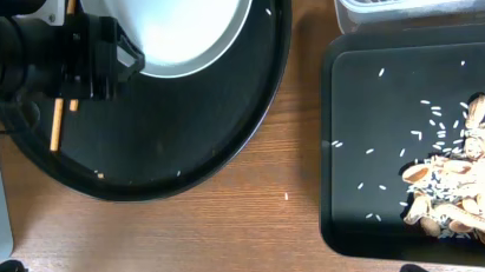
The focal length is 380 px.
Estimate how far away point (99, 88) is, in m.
0.296
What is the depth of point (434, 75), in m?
0.329
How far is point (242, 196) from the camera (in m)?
0.393
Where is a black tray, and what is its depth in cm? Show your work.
Pixel: (150, 141)
Edge pixels: (66, 185), (290, 8)
Span in pixels = sqrt((290 - 66)^2 + (185 - 8)^2) = 285 px
True span: about 30.9 cm
Depth = focal length * true span / span in pixels = 380 * 30.9 / 285 = 41.2 cm
